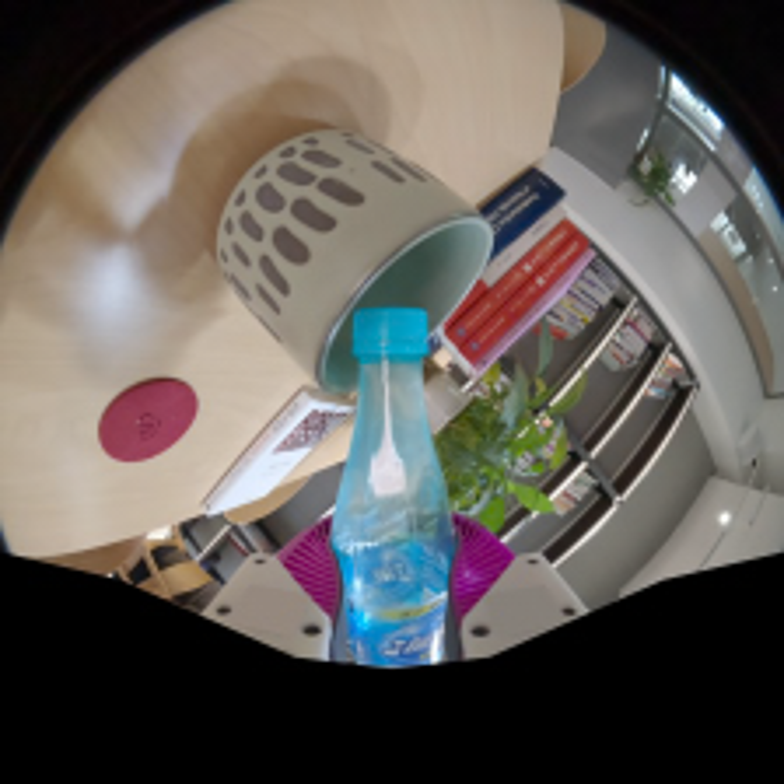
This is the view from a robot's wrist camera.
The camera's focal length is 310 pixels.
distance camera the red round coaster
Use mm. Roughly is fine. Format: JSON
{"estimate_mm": 156}
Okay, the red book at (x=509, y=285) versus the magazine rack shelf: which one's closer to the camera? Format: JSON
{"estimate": "red book"}
